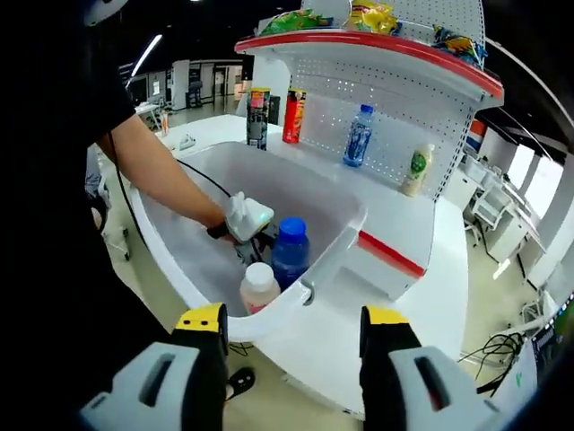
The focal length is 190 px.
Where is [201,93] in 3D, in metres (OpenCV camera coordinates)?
(-3.398, -4.420, 5.163)

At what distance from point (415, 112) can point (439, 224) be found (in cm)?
52.7

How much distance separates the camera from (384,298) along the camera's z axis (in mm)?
413

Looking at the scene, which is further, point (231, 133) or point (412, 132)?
point (231, 133)

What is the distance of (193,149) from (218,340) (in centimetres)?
117.9

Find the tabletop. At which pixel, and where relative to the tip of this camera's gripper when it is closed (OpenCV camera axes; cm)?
(421, 296), offset (34.8, 17.4, 28.6)

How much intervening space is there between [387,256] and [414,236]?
10.2cm

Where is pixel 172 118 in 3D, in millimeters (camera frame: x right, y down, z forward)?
(-3853, -3050, 4437)

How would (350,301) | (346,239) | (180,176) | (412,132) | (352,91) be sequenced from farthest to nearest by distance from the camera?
1. (352,91)
2. (412,132)
3. (350,301)
4. (180,176)
5. (346,239)

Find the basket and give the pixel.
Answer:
[178, 260]

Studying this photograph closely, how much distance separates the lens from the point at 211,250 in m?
0.46

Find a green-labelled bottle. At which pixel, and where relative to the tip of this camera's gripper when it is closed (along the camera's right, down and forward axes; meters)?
[414, 170], offset (0.327, -0.186, 0.321)

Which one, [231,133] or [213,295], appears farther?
[231,133]

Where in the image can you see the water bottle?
[291,251]

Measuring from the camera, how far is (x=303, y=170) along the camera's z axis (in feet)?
1.24

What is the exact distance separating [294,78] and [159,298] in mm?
1504

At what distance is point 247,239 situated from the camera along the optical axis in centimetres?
32.0

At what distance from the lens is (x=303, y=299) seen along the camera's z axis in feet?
0.57

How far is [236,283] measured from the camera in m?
0.41

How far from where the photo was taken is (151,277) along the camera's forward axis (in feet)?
3.45

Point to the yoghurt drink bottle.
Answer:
(259, 285)

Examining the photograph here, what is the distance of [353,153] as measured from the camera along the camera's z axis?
1.815 feet
